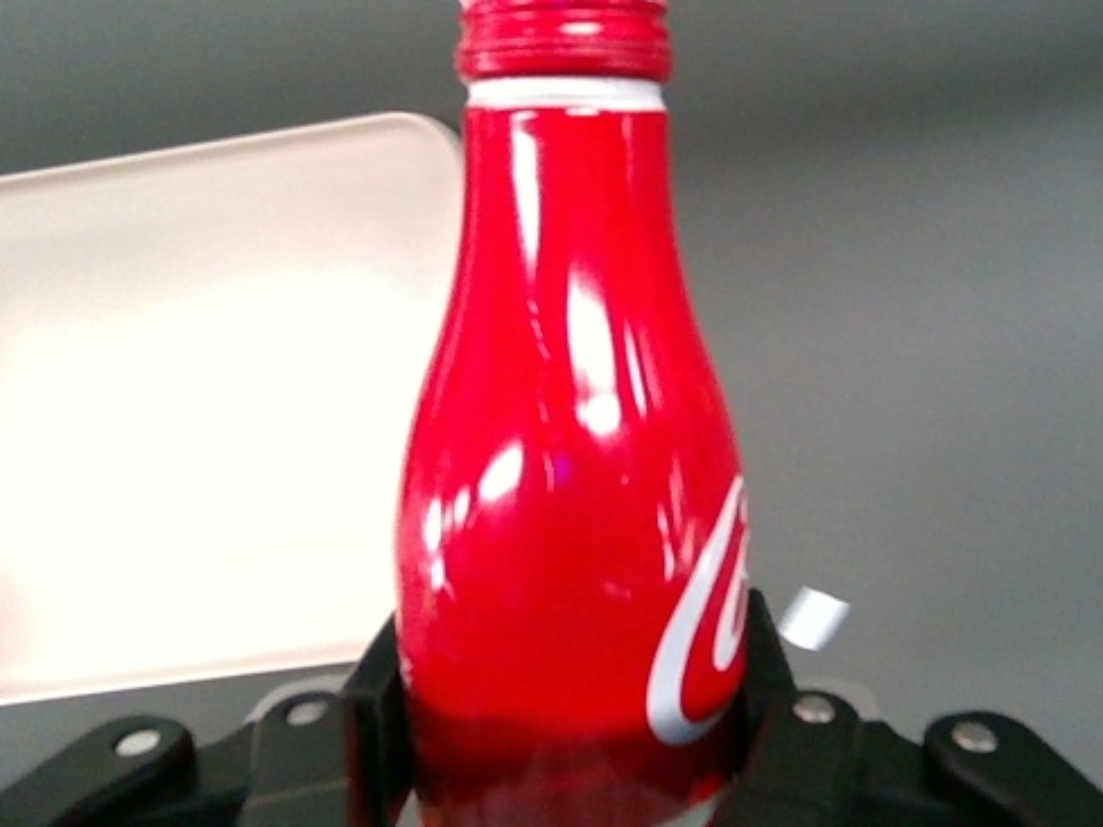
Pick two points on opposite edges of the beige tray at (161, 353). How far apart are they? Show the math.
True span ≈ 27.1 cm
Edges: (141, 157), (206, 677)
Span in the image = √((206 - 141)² + (677 - 157)²) = 524 px
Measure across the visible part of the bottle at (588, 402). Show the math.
True span ≈ 4.1 cm
Edges: (421, 399), (724, 405)
Span in the image = √((724 - 421)² + (405 - 399)²) = 303 px
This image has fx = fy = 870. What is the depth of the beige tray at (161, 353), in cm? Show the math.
Depth = focal length · true span / span in the image = 870 · 27.1 / 524 = 45.0 cm
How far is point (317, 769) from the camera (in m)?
0.096
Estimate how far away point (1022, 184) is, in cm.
42.4
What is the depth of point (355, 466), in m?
0.442
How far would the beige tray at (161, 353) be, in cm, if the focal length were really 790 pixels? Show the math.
Depth = focal length · true span / span in the image = 790 · 27.1 / 524 = 40.9 cm
